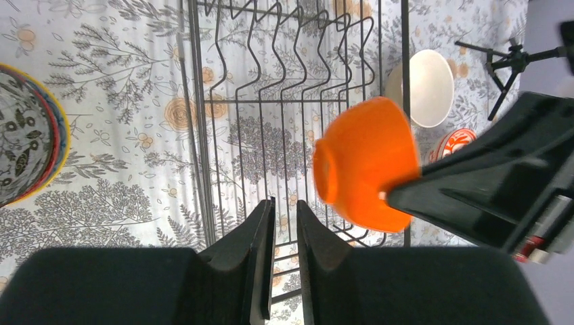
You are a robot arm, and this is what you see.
After a horizontal flip of this frame, like a selfie preview, where would the leaf-patterned bowl located at (x=26, y=126) appear: left or right?
right
If a hook dragged the white bowl located at (x=431, y=74) horizontally until it reached the nearer side edge of the picture, would it move right or left?
right
Would the centre of the photo get closer to the white bowl located at (x=431, y=74) if the white bowl located at (x=431, y=74) were nudged slightly leftward?
yes
